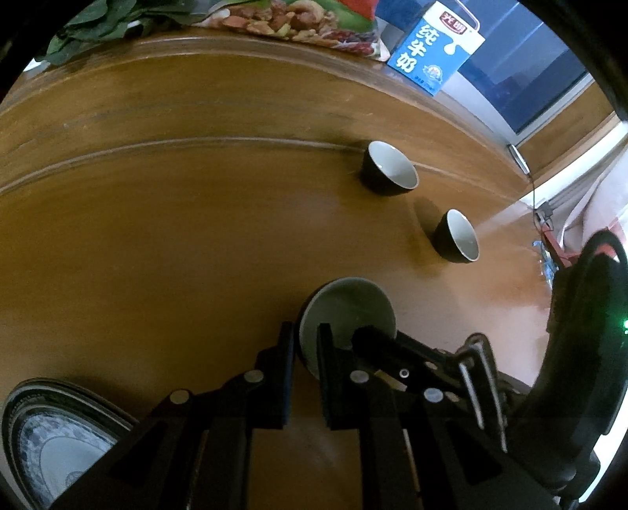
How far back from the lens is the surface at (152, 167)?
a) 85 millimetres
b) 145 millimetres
b
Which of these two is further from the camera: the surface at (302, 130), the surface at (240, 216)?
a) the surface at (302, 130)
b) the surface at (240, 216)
a
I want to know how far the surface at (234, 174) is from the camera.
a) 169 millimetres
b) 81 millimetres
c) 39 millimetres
a
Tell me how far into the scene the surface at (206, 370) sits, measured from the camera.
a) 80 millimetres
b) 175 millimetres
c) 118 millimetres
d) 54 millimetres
c
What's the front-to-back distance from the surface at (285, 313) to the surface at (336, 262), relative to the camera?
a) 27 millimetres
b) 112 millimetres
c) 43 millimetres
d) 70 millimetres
a
